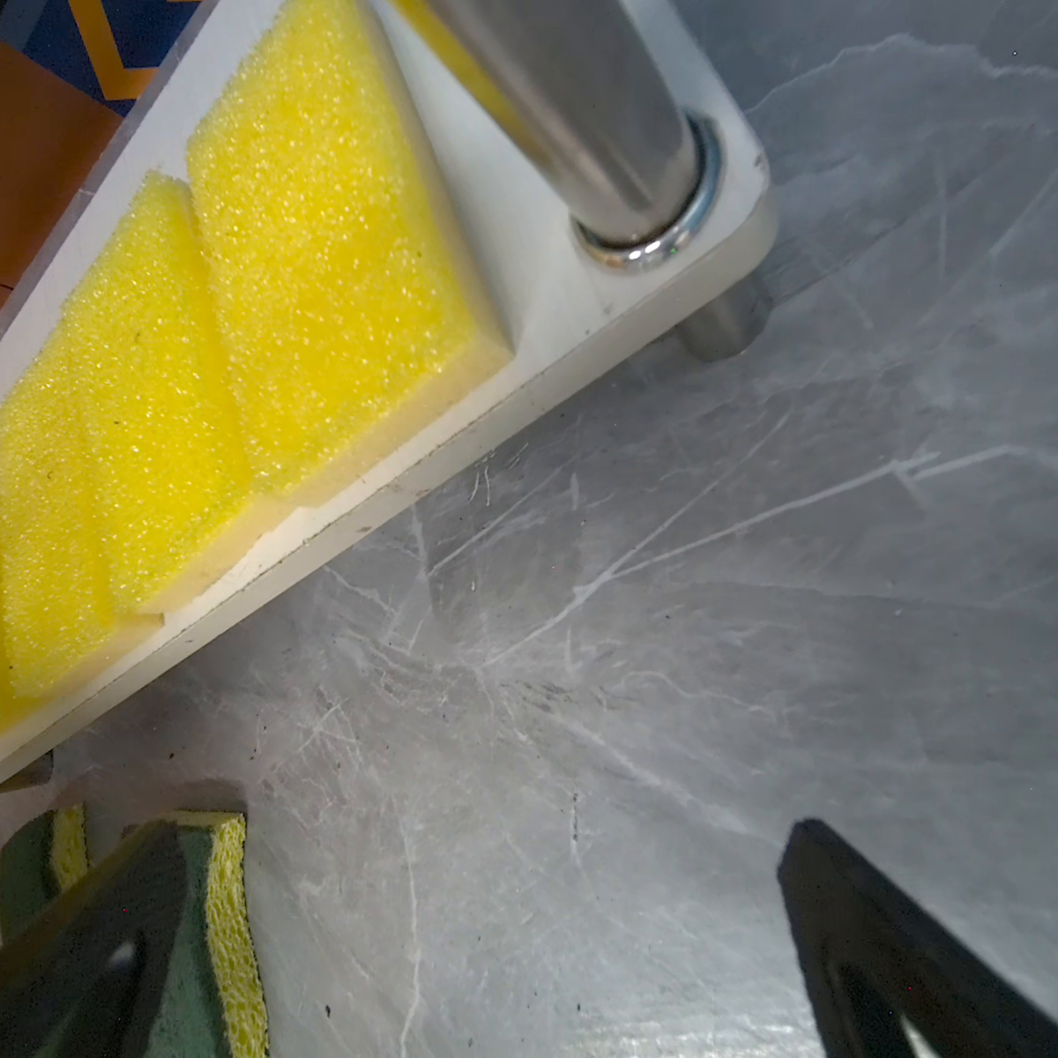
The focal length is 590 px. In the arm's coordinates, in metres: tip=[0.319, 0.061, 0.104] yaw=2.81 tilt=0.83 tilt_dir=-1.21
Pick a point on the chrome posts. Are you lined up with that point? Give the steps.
Chrome posts: at (616, 137)
Where the gripper would land if lowered vertically: (666, 739)
Error right in the image ≈ 0.027 m (measured parallel to the ground, though from here the point appears left of the landing spot)
Error up in the image ≈ 0.103 m
Image right, in the arm's axes = (cos(yaw), sin(yaw)) = (cos(2.81), sin(2.81)) = (-0.946, 0.326)
Image up, in the arm's axes = (-sin(yaw), cos(yaw)) = (-0.326, -0.946)
Move = error right * image right + error up * image up = 0.027 * (-0.946, 0.326) + 0.103 * (-0.326, -0.946) = (-0.059, -0.089) m
Target = tip + move = (0.319, 0.061) + (-0.059, -0.089) = (0.260, -0.028) m
Length of the move = sqrt((-0.059)^2 + (-0.089)^2) = 0.107 m
Lined up (within 0.02 m)? 0.107 >= 0.02, so no
